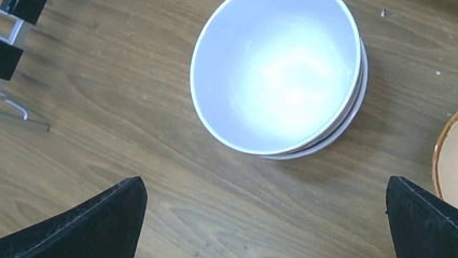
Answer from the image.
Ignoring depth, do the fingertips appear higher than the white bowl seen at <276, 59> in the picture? No.
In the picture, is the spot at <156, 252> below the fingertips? Yes.
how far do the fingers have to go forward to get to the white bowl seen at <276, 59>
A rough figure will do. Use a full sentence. Counting only the direction the gripper points, the white bowl seen at <276, 59> is ahead of the jaw tips by 16 centimeters.
